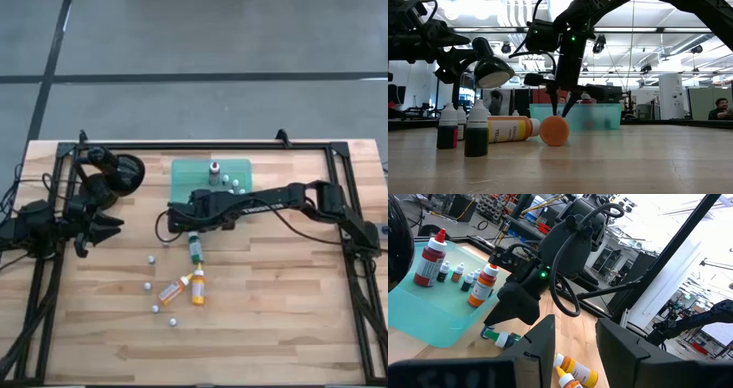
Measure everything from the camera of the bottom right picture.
Is the large red bottle seen at column 430, row 262 on the left or right of the gripper as seen in the photo? left
